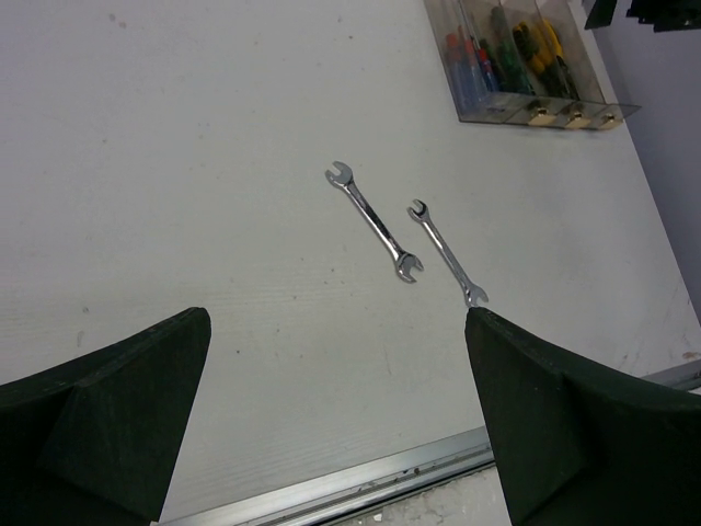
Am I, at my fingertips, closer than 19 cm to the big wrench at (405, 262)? nope
